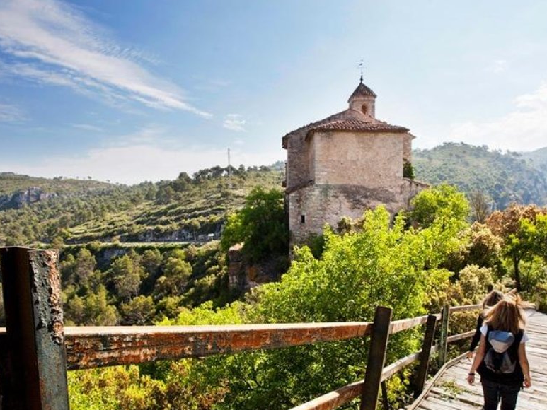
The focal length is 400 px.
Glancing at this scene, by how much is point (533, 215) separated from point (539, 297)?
542cm

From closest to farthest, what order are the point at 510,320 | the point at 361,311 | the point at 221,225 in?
the point at 510,320
the point at 361,311
the point at 221,225

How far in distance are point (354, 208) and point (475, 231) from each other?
285 inches

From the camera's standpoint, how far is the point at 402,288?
8.03m

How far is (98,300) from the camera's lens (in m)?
50.5

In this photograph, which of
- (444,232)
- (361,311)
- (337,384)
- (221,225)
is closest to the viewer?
(337,384)

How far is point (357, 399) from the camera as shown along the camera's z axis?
7475mm

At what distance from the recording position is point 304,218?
24393mm

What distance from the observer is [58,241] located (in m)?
78.8

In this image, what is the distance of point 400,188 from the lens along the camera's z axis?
24411 mm

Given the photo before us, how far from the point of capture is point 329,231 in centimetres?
1019

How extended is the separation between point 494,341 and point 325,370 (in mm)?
3208

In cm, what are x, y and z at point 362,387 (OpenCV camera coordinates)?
(64, 131, 287)

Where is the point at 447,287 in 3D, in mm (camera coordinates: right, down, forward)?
(5707, 2690, 13005)

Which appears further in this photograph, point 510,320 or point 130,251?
point 130,251

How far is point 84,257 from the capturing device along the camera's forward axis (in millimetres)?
67884

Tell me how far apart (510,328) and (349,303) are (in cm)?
384

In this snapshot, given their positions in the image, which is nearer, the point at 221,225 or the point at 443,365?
the point at 443,365

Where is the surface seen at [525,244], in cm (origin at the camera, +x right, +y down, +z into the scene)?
(1098, 173, 1720)

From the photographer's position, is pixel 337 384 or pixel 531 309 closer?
pixel 337 384

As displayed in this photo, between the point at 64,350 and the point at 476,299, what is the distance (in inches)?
548

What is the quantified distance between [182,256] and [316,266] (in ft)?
169

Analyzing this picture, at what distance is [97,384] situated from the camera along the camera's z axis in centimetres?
1509
